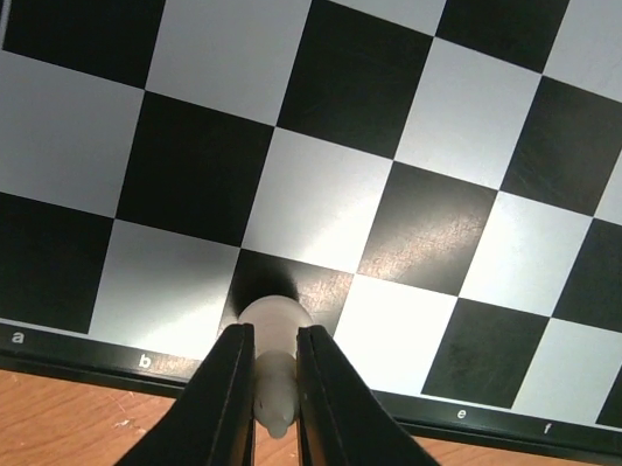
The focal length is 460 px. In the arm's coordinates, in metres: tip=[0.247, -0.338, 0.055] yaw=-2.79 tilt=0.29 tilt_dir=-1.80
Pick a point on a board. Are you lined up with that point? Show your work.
Board: at (371, 115)
Where the gripper would land: (276, 354)
Error right in the picture ≈ 0.027 m
Error up in the picture ≈ 0.049 m
Picture right, in the arm's axes = (cos(yaw), sin(yaw)) = (cos(-2.79), sin(-2.79)) = (-0.939, -0.344)
Picture up, in the arm's axes = (-sin(yaw), cos(yaw)) = (0.344, -0.939)
Move = error right × picture right + error up × picture up = 0.027 × (-0.939, -0.344) + 0.049 × (0.344, -0.939) = (-0.008, -0.055) m
Target = tip + move = (0.247, -0.338) + (-0.008, -0.055) = (0.239, -0.393) m
Distance to move = √((-0.008)² + (-0.055)²) = 0.056 m
Lined up (within 0.02 m)? 0.056 ≥ 0.02, so no
